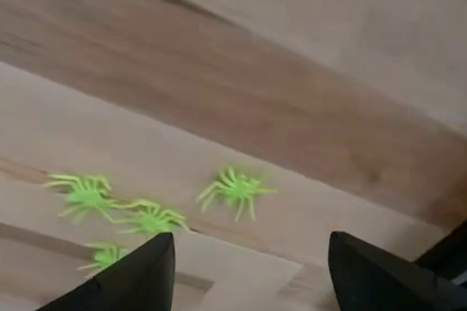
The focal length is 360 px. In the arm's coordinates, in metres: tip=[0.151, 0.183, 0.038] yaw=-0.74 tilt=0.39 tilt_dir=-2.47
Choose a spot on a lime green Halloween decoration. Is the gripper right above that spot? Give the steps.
Lime green Halloween decoration: at (236, 186)
Where the gripper would land: (257, 154)
Offset right in the picture ≈ -0.007 m
Offset up in the picture ≈ -0.017 m
Picture right, in the arm's axes = (cos(yaw), sin(yaw)) = (cos(-0.74), sin(-0.74)) = (0.738, -0.674)
Picture up, in the arm's axes = (-sin(yaw), cos(yaw)) = (0.674, 0.738)
Move = offset right * picture right + offset up * picture up = -0.007 * (0.738, -0.674) + (-0.017) * (0.674, 0.738) = (-0.017, -0.008) m
New position = tip + move = (0.151, 0.183) + (-0.017, -0.008) = (0.134, 0.175) m
Length of the move = sqrt((-0.017)^2 + (-0.008)^2) = 0.019 m
Lined up (within 0.02 m)? 0.019 < 0.02, so yes
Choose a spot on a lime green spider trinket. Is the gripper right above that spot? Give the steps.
Lime green spider trinket: at (87, 186)
Where the gripper would land: (257, 154)
Offset right in the picture ≈ -0.073 m
Offset up in the picture ≈ -0.019 m
Picture right, in the arm's axes = (cos(yaw), sin(yaw)) = (cos(-0.74), sin(-0.74)) = (0.738, -0.674)
Picture up, in the arm's axes = (-sin(yaw), cos(yaw)) = (0.674, 0.738)
Move = offset right * picture right + offset up * picture up = -0.073 * (0.738, -0.674) + (-0.019) * (0.674, 0.738) = (-0.067, 0.035) m
New position = tip + move = (0.151, 0.183) + (-0.067, 0.035) = (0.084, 0.218) m
Length of the move = sqrt((-0.067)^2 + 0.035^2) = 0.076 m
Lined up (within 0.02 m)? 0.076 >= 0.02, so no
